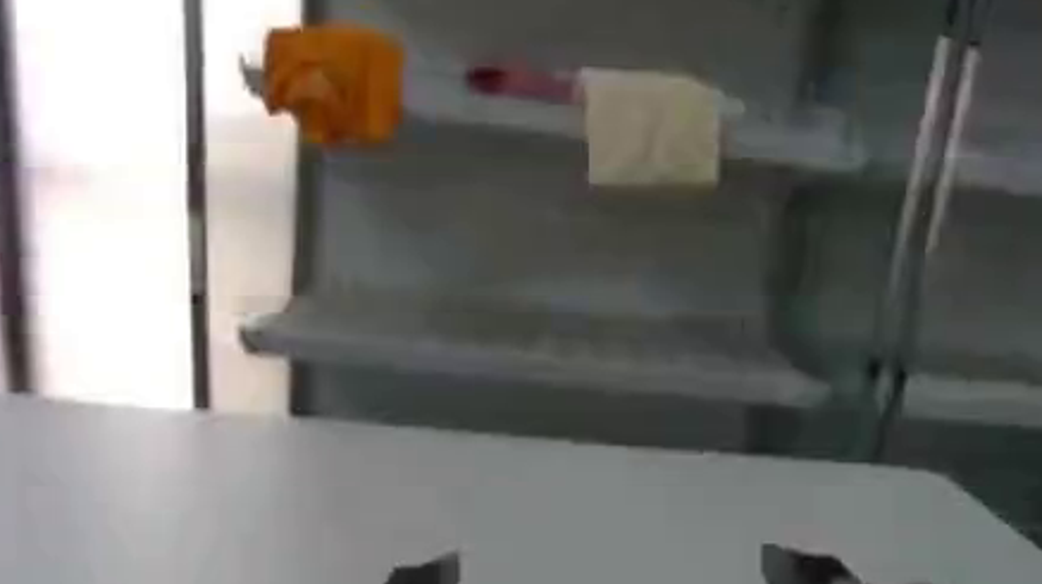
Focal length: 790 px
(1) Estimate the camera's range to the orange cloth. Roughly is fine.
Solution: 104 centimeters
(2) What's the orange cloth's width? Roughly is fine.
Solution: 18 centimeters
